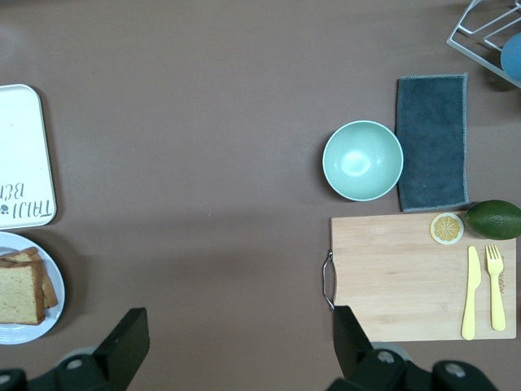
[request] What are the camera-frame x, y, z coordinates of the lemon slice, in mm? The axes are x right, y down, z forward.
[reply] (335, 57, 563)
